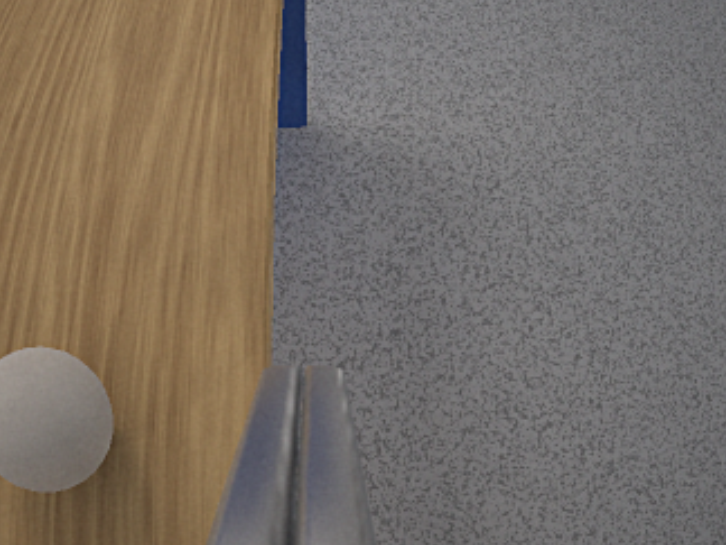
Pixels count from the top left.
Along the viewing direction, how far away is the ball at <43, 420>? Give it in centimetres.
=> 18.2 centimetres.
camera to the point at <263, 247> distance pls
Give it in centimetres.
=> 27.4 centimetres.
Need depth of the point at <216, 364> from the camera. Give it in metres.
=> 0.250 metres.
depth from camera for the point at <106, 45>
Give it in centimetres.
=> 32.2 centimetres.
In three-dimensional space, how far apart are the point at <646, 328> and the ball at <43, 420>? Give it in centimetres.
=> 122.1 centimetres.
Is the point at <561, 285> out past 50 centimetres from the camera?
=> Yes.
